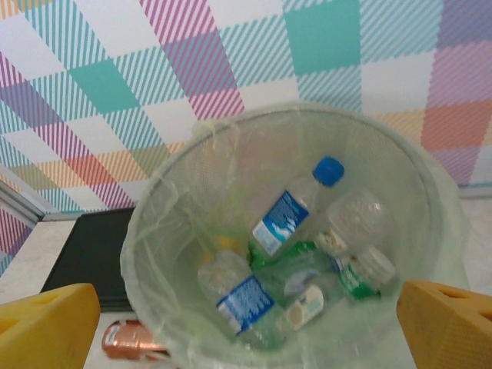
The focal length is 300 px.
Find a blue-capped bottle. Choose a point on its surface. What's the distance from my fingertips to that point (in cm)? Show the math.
Where the fingertips would meet: pixel (247, 299), depth ≈ 9.3 cm
Blue-capped bottle: pixel (289, 211), depth ≈ 36.3 cm
Forward = object depth - fingertip depth = 36.3 - 9.3 = 27.0 cm
Right of the fingertips ≈ 5.5 cm
Down from the fingertips ≈ -0.4 cm
Straight-line distance = sqrt(forward^2 + right^2 + down^2) = sqrt(27.0^2 + 5.5^2 + (-0.4)^2) = 27.6 cm
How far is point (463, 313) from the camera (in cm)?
6.8
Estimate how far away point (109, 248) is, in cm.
57.7
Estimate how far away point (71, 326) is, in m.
0.08
